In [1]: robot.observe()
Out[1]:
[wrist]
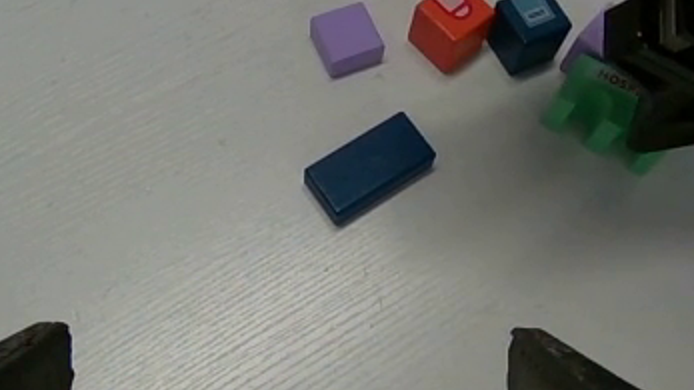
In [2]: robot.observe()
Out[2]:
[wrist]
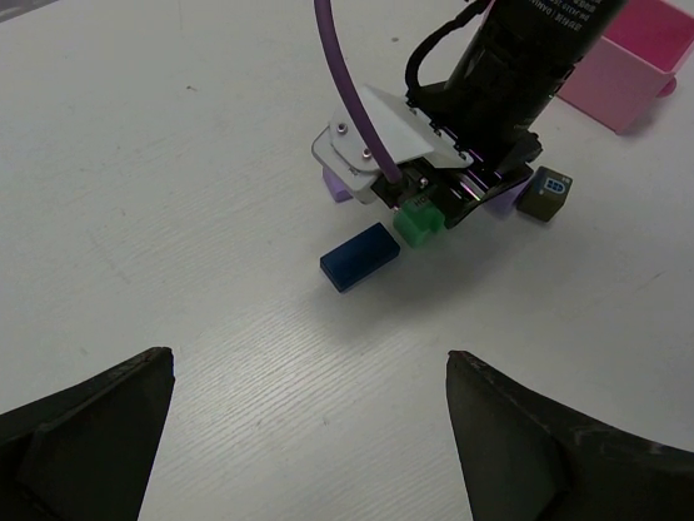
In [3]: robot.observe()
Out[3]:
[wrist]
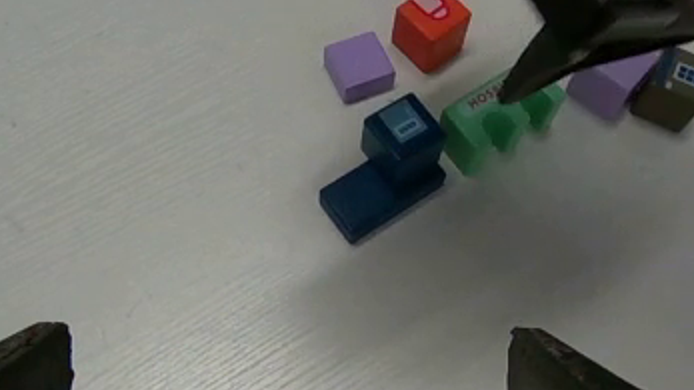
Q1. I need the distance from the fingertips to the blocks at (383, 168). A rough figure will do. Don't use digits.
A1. twenty-five centimetres

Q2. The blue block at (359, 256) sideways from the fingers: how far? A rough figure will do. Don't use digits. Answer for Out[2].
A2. three centimetres right

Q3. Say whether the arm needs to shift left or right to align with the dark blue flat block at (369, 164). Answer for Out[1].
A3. right

